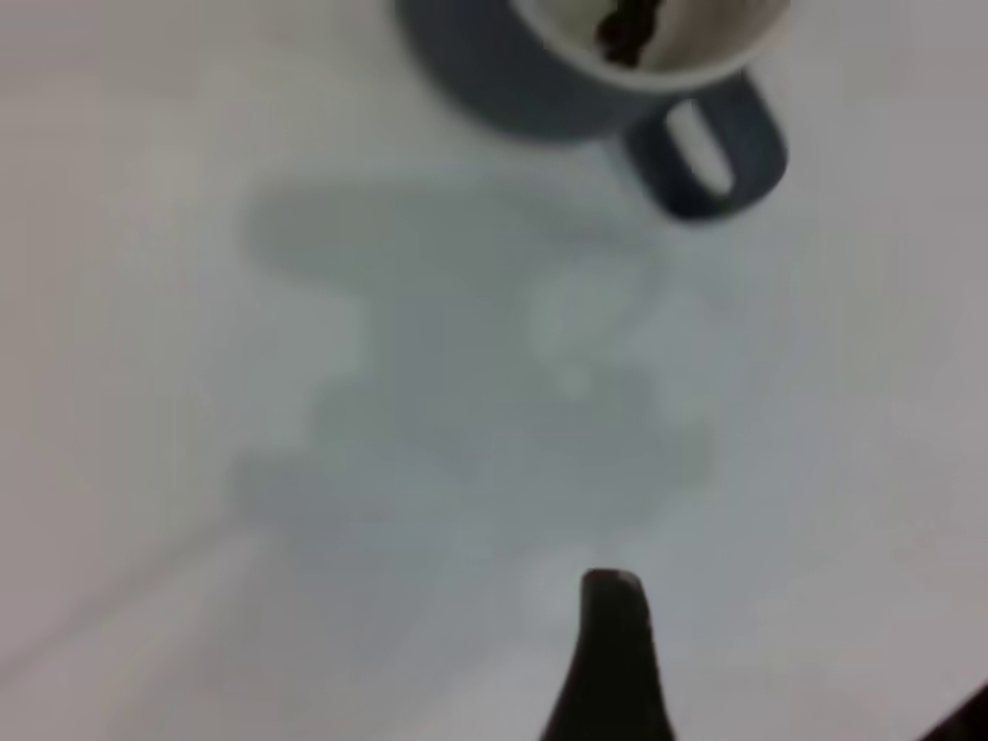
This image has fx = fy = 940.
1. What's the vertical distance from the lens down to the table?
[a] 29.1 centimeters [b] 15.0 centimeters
[a] 29.1 centimeters
